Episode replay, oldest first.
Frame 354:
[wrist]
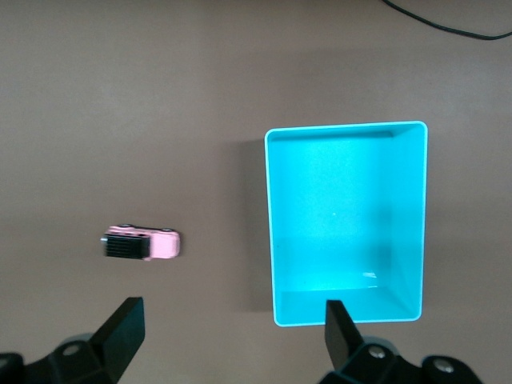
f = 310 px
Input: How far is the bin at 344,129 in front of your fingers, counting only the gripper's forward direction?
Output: 33.0 centimeters
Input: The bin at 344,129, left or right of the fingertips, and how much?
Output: Right 14.8 centimeters
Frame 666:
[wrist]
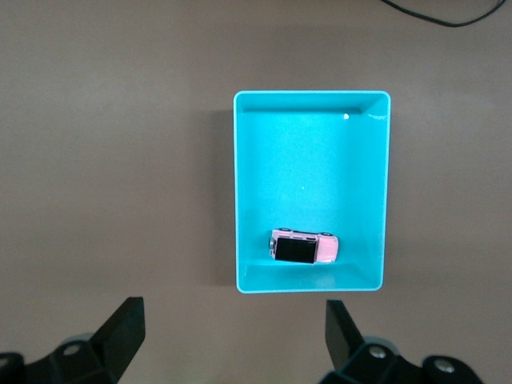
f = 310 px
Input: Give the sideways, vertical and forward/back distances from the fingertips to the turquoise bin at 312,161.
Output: Right 11.7 centimeters, up 7.1 centimeters and forward 42.9 centimeters
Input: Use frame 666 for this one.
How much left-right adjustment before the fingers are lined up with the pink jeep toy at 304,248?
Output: Right 9.6 centimeters
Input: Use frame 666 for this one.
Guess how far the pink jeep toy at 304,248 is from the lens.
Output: 54.6 centimeters
